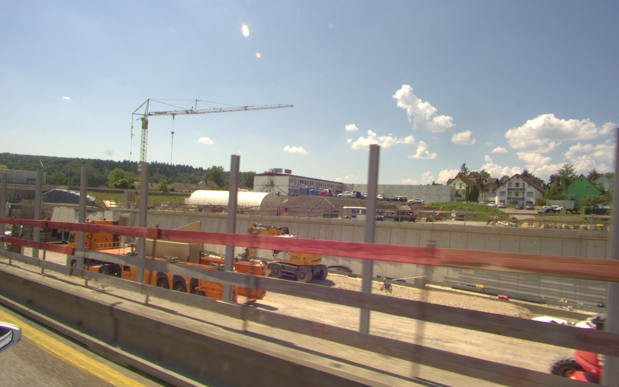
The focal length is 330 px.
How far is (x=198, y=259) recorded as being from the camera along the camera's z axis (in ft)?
61.4

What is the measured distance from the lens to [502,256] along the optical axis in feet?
82.5

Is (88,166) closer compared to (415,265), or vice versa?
(88,166)

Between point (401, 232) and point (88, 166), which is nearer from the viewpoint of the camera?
point (88, 166)

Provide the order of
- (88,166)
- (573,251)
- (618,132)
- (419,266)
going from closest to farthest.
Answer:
(618,132)
(88,166)
(573,251)
(419,266)

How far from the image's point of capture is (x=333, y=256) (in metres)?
32.2

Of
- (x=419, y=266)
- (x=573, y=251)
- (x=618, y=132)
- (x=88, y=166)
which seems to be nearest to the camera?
(x=618, y=132)

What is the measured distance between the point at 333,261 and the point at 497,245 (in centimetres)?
1420

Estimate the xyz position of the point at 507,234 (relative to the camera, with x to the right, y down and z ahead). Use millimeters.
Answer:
(15462, 3095, 25368)

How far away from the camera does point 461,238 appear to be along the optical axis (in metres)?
26.9

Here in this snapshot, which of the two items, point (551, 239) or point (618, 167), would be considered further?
point (551, 239)

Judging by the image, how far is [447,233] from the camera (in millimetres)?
27530

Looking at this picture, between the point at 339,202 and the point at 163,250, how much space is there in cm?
5050

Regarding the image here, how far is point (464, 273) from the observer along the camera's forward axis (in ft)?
85.8

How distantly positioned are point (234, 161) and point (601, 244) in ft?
84.5

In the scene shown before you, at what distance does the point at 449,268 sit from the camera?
87.9 feet

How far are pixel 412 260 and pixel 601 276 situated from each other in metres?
12.5

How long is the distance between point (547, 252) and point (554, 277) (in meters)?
1.74

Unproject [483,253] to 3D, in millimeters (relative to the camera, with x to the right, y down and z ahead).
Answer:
(13870, 4597, 25817)

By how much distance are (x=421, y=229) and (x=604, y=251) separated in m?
12.2

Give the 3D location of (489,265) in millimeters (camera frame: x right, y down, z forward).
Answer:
(14082, 5379, 25450)

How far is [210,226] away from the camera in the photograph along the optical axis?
42.5 meters

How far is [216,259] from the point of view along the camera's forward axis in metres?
18.9
